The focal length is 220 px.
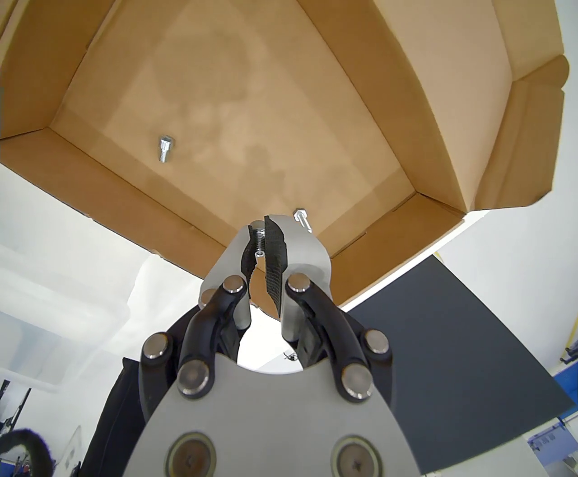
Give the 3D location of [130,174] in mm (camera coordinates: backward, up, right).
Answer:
(-195, 50, -136)

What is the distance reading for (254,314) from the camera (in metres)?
0.334

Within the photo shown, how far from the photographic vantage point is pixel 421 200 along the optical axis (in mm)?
236

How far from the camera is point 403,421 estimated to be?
1.955 feet

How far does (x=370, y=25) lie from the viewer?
119 millimetres

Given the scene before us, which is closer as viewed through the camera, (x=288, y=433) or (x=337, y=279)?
(x=288, y=433)

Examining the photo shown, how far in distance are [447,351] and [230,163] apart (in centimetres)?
85.2

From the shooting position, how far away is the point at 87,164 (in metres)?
0.175

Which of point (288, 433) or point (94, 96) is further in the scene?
point (94, 96)

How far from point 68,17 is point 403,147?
25.9 cm

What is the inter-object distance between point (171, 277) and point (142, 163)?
144 millimetres

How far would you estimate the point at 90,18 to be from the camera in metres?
0.126

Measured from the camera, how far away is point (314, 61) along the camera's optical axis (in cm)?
16.8

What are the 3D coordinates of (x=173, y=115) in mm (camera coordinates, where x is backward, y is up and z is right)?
(-176, 94, -87)

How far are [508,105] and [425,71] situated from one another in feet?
0.639

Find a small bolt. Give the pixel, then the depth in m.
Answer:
(259, 239), 0.128 m

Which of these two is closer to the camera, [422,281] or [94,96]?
[94,96]

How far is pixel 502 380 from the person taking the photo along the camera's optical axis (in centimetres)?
52.7
